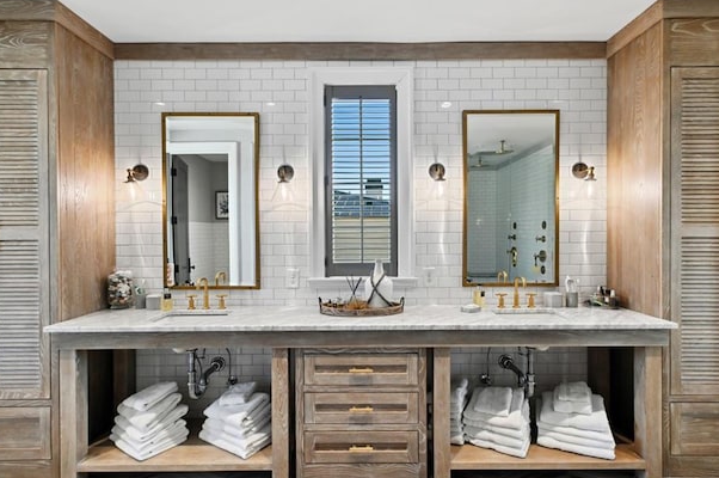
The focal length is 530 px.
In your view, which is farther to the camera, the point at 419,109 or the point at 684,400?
the point at 419,109

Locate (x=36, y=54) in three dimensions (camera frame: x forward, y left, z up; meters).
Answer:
(3.04, 1.82, 1.04)

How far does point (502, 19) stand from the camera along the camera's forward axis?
3260mm

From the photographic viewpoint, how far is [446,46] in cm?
364

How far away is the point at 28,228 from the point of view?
3.05 metres

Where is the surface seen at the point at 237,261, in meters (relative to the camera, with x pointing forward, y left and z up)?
(3.72, 0.85, -0.15)

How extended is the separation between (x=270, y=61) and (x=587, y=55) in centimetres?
217

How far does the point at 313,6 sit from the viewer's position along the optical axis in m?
3.08

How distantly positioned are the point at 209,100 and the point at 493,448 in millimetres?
2922

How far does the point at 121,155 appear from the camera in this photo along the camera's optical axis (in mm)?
3711

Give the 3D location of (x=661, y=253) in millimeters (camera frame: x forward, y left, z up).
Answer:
(2984, -1710, -85)

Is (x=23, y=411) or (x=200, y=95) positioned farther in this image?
(x=200, y=95)

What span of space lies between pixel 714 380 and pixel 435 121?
2314mm

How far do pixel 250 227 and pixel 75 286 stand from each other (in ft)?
3.68

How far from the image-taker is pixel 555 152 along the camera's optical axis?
3.67 meters

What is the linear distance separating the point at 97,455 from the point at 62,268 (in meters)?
1.10

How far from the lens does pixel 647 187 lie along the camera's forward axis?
311cm

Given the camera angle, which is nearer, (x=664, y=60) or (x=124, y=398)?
(x=664, y=60)

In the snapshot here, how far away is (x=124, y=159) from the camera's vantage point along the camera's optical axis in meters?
3.71

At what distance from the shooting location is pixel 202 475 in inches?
125

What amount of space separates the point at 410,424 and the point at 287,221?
1.59 m
